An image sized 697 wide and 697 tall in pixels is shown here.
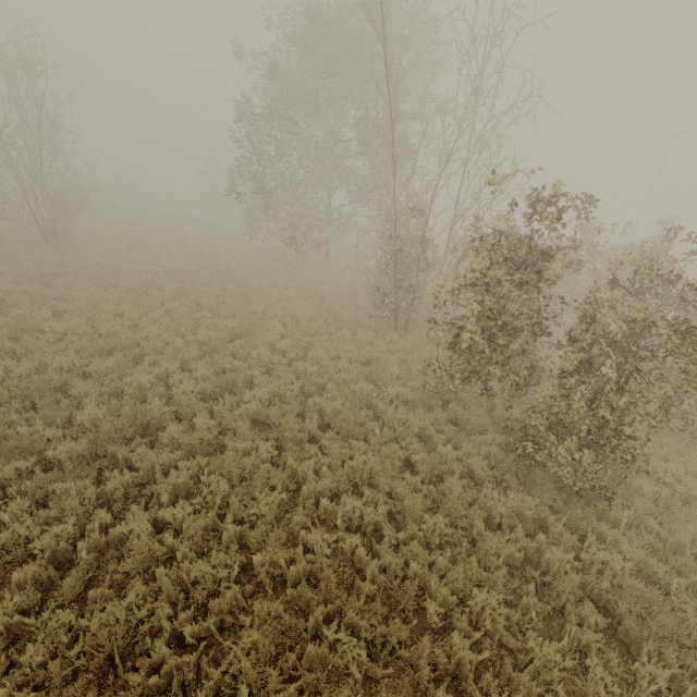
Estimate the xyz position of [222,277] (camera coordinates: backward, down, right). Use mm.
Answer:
(-17312, -3544, -6249)

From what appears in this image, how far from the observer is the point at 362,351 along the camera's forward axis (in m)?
11.4

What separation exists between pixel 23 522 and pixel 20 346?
19.2 ft

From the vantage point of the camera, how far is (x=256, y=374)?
356 inches

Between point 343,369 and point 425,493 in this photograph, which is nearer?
point 425,493

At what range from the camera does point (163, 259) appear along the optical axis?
18312 millimetres

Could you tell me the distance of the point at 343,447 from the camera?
23.6 feet

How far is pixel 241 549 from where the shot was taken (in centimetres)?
514

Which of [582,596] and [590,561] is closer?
[582,596]

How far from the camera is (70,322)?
10.1 m

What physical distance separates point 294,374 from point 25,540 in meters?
5.95

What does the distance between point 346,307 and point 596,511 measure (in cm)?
1113

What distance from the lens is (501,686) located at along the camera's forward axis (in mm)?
4000

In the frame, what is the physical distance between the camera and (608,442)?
5.77 meters

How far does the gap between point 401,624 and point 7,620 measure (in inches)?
174

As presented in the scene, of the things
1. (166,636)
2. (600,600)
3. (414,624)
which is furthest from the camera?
(600,600)

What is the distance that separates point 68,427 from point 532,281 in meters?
9.18

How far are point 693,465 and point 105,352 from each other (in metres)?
14.1

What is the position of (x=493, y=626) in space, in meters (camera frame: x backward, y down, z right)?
(-4.38, 3.50, 1.83)

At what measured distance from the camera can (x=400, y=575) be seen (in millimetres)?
4719

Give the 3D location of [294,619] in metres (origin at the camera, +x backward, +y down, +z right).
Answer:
(-4.08, 3.17, -0.63)

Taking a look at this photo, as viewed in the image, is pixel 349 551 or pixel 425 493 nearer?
pixel 349 551

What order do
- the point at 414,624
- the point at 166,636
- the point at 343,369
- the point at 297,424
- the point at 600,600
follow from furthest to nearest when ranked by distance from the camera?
the point at 343,369, the point at 297,424, the point at 600,600, the point at 414,624, the point at 166,636
